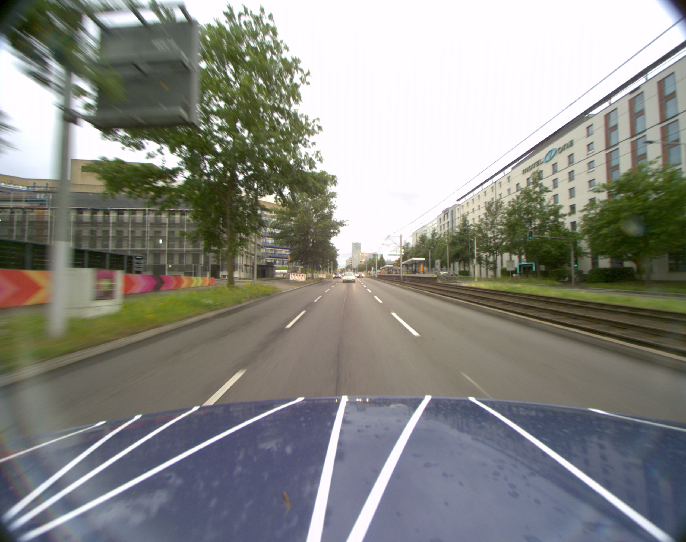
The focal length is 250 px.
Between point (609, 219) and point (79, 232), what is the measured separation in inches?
2568

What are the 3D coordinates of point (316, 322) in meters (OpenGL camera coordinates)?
(-0.89, -1.69, -8.16)

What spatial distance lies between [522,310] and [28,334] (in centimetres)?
1443

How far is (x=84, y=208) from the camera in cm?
3547

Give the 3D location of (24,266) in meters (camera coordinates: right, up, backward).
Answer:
(-17.52, 0.24, -13.76)

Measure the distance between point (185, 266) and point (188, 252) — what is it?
15.7 ft

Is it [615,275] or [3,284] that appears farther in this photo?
[615,275]

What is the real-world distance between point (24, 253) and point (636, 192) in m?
42.4

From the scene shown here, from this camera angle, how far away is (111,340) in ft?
18.3

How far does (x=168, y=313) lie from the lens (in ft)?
26.5

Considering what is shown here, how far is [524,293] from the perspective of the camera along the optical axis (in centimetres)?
1625

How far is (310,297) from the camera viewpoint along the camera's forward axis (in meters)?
16.0

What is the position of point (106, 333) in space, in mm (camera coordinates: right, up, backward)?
(-5365, -1411, -5656)

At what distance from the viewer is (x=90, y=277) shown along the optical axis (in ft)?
22.8

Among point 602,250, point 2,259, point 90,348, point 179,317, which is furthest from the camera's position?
point 602,250

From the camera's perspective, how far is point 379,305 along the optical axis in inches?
448

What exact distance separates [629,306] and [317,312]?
13.1 m

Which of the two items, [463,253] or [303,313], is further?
[463,253]

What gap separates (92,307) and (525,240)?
40.0m

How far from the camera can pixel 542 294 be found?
49.3 feet

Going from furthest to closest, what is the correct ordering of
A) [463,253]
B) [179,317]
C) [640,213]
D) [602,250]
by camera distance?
[463,253], [602,250], [640,213], [179,317]

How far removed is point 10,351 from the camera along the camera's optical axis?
4.70 m

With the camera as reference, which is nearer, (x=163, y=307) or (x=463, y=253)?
(x=163, y=307)
